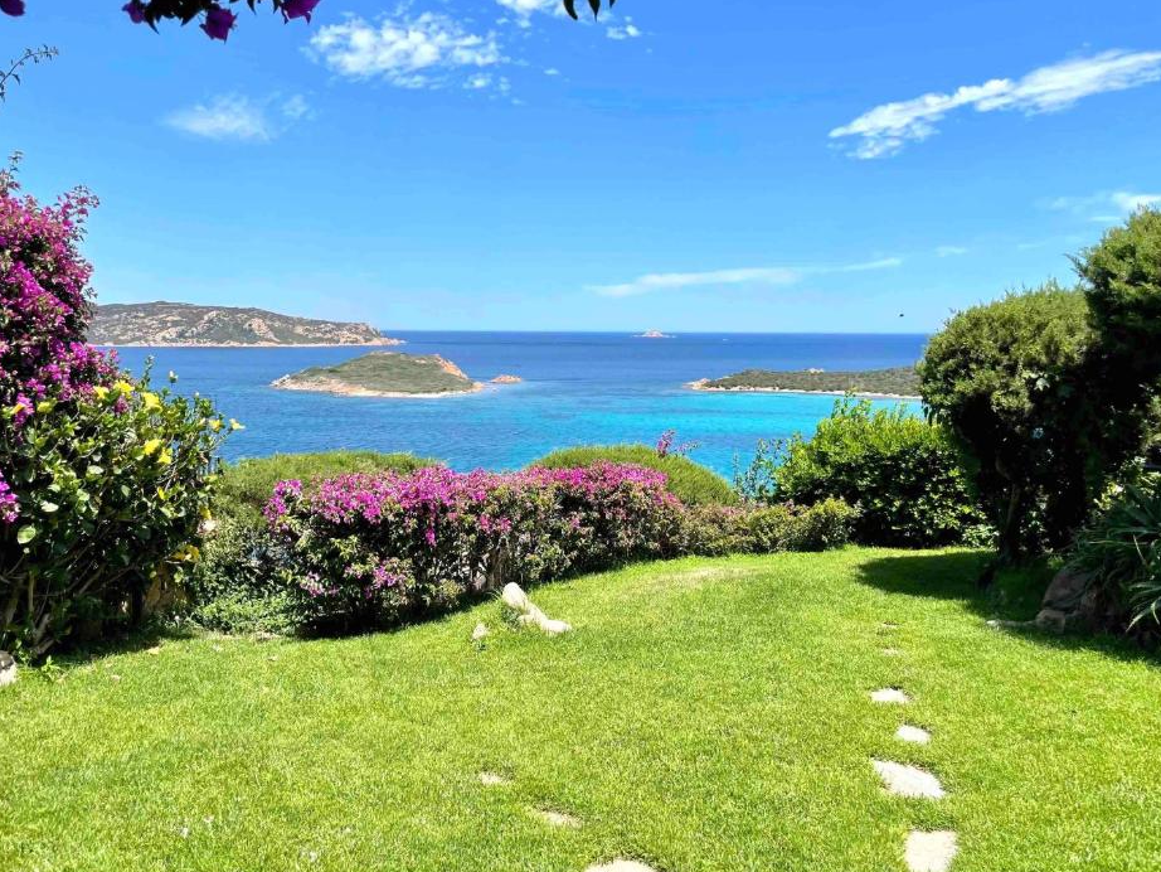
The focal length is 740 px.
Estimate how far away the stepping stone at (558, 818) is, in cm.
393.6
